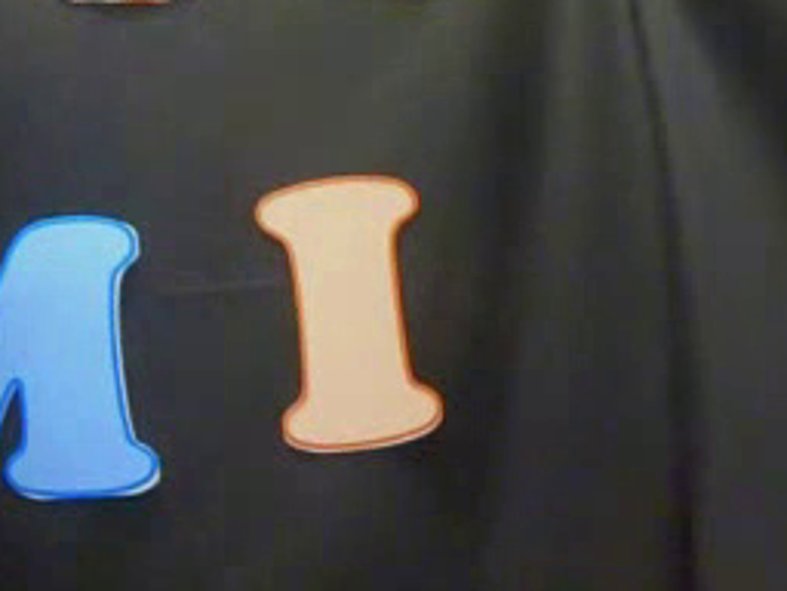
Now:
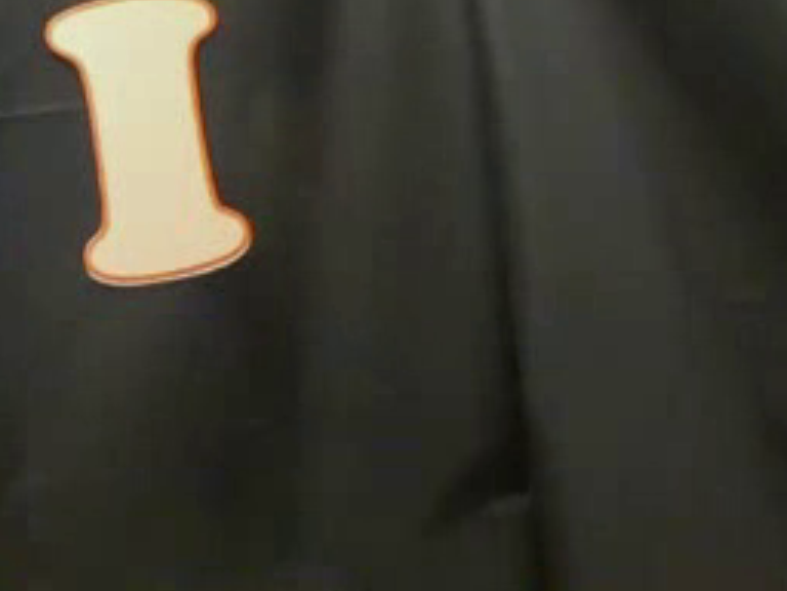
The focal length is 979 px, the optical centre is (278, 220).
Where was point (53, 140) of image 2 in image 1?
[259, 314]
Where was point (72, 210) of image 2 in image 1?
[273, 380]
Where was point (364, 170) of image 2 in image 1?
[557, 346]
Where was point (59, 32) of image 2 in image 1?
[269, 212]
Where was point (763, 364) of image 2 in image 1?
out of view
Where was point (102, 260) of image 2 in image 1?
[300, 428]
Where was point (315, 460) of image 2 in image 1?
out of view
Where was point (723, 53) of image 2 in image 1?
out of view
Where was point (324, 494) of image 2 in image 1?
out of view
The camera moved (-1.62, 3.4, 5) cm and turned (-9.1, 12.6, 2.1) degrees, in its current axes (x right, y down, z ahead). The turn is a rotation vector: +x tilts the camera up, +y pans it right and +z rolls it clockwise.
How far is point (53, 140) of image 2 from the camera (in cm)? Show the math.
In image 1: (259, 314)
Lens distortion: too large to triangulate
Estimated depth: about 83.9 cm
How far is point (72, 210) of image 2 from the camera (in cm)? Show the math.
In image 1: (273, 380)
Lens distortion: too large to triangulate
Estimated depth: about 84.1 cm
